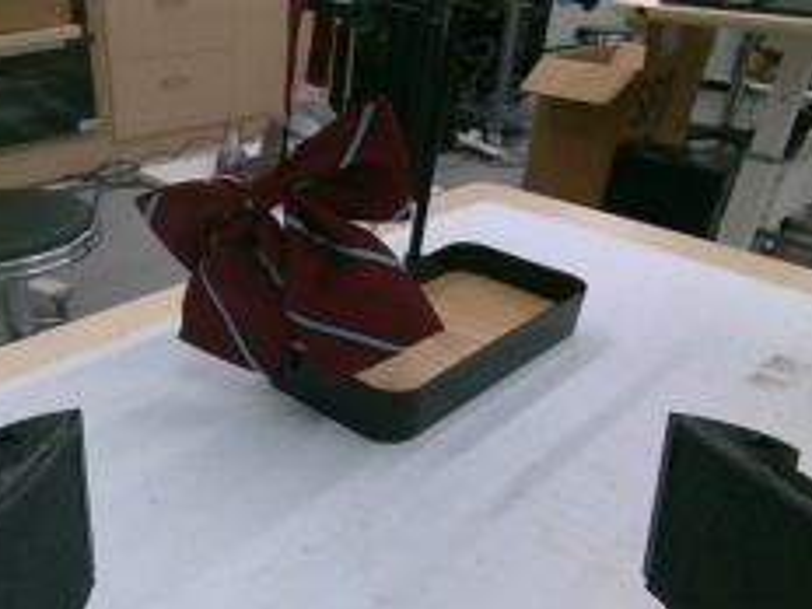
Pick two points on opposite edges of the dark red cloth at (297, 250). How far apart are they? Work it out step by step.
Physical span ≈ 9.8 cm
Endpoints: (270, 171), (340, 376)
Apparent span = √((340 − 270)² + (376 − 171)²) = 217 px
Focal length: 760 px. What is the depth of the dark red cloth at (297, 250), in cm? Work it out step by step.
Distance = focal length × physical span / apparent span = 760 × 9.8 / 217 = 34.3 cm
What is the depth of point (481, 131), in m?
3.289
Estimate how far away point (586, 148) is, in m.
2.090
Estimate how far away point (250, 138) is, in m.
2.868
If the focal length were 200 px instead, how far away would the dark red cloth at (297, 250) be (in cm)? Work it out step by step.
Distance = focal length × physical span / apparent span = 200 × 9.8 / 217 = 9.0 cm
